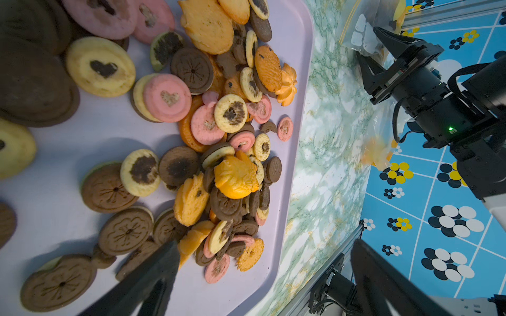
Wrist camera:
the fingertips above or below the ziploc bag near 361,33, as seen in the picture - below
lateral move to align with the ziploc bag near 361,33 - 185 mm to the right
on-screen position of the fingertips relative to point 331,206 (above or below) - below
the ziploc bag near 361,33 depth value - 326 mm
